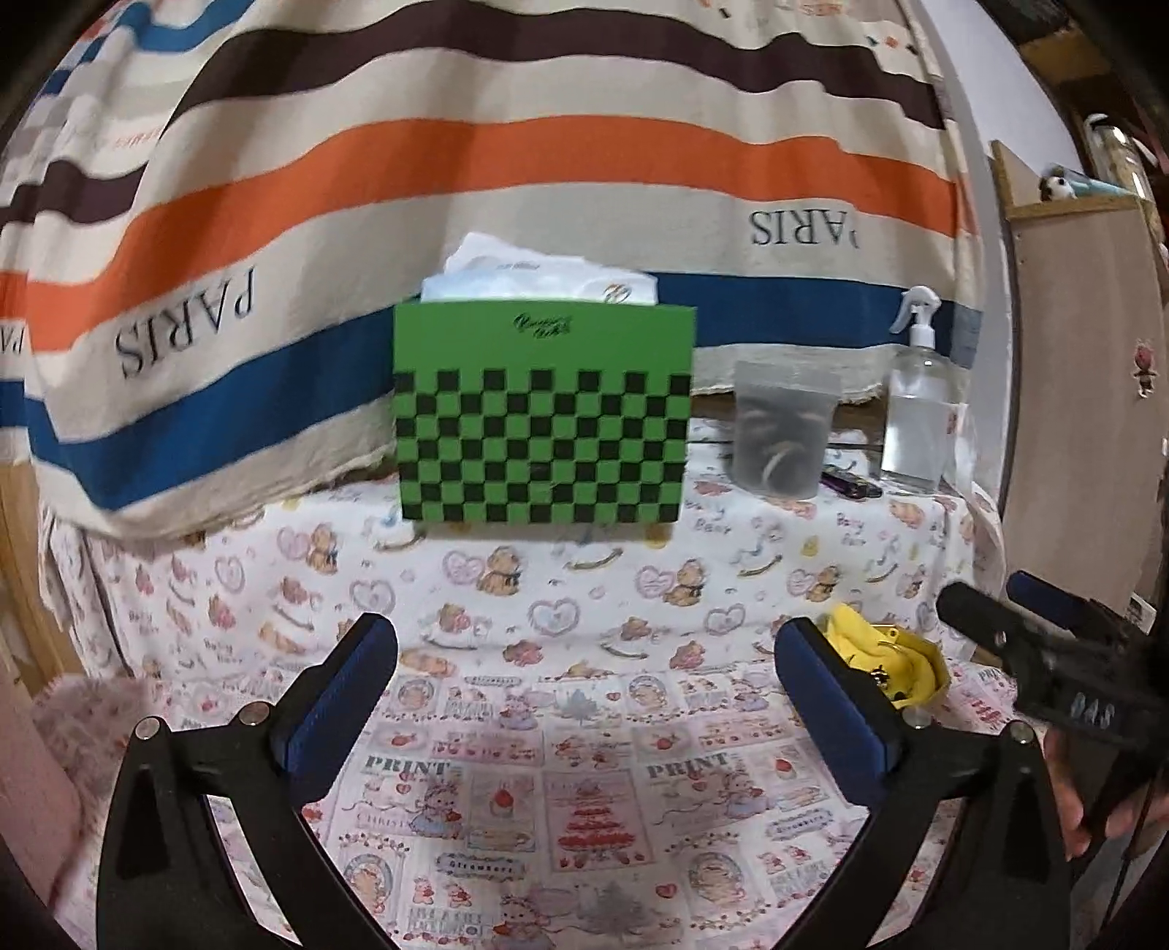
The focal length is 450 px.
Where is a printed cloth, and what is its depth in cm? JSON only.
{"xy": [797, 193], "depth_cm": 30.8}
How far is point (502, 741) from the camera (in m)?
0.256
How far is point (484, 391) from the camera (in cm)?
24.2
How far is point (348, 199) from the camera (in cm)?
22.0
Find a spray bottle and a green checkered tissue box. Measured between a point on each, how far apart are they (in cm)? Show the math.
Spray bottle: pixel (923, 387), depth ≈ 34.9 cm
Green checkered tissue box: pixel (530, 410), depth ≈ 24.8 cm
Gap across the image ≈ 37.8 cm
Depth gap = 34.9 − 24.8 = 10.1 cm
Total distance = √(gap across the image² + depth gap²) = √(37.8² + 10.1²) = 39.1 cm
